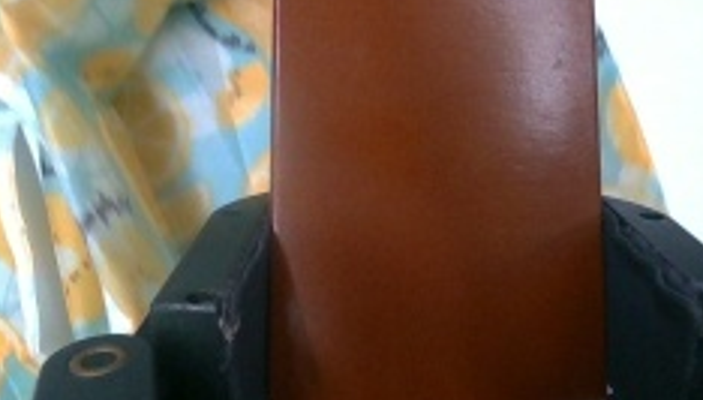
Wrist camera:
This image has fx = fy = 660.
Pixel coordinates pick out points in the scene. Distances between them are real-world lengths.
the spot at pixel (46, 224)–the spot at pixel (319, 109) distance = 16.8cm.
the spot at pixel (175, 160) distance from lens = 25.2cm.
shallower of the spot at pixel (319, 109) and the spot at pixel (82, 284) = The spot at pixel (319, 109).
greater camera distance (the spot at pixel (539, 85), the spot at pixel (677, 383)) = The spot at pixel (539, 85).
range to the spot at pixel (46, 224) = 22.7cm.
sensor-to-spot at pixel (590, 293) distance = 8.9cm.
Distance (the spot at pixel (82, 284), the spot at pixel (539, 85)) = 18.0cm.
